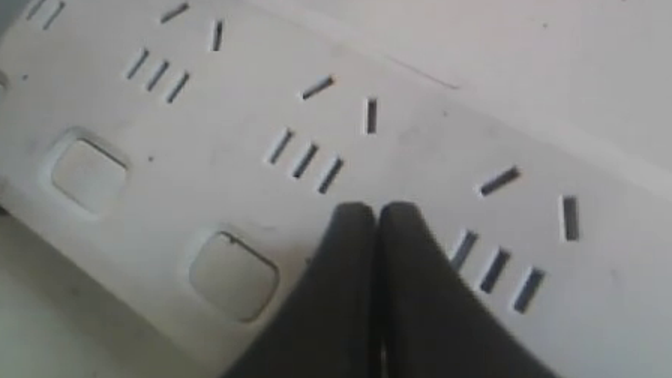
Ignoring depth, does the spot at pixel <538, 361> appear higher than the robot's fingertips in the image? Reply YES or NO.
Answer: NO.
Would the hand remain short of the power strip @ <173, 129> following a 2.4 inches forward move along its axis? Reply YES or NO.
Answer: NO.
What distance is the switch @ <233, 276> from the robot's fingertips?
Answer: 0.9 inches.
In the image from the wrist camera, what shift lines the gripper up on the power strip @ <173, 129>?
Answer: Left 1.4 inches; up 0.7 inches.
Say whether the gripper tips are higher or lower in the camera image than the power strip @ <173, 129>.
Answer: Lower.
